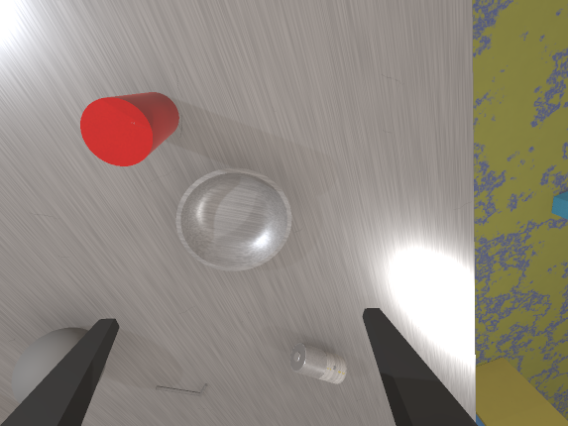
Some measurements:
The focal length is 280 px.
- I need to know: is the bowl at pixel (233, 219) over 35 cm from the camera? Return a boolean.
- False
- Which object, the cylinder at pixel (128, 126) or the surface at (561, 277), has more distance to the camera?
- The surface at (561, 277)
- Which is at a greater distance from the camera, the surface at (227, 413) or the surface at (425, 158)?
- The surface at (227, 413)
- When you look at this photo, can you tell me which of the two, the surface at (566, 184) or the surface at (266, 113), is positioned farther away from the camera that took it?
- The surface at (566, 184)
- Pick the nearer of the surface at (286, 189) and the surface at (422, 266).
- The surface at (286, 189)
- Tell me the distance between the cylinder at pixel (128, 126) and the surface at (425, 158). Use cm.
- 20.0 cm
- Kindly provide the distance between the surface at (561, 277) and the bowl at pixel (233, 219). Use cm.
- 239.8 cm
